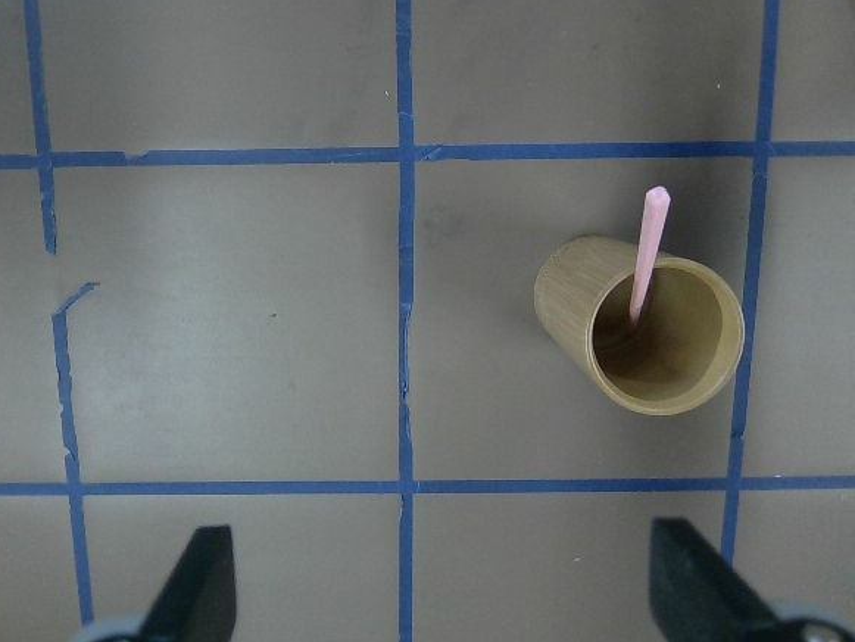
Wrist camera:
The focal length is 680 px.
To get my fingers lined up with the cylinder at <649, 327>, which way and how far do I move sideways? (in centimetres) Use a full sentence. With respect to the gripper tips, the lateral displacement of the cylinder at <649, 327> is 15.7 cm to the right.
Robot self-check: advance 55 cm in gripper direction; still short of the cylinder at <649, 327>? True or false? False.
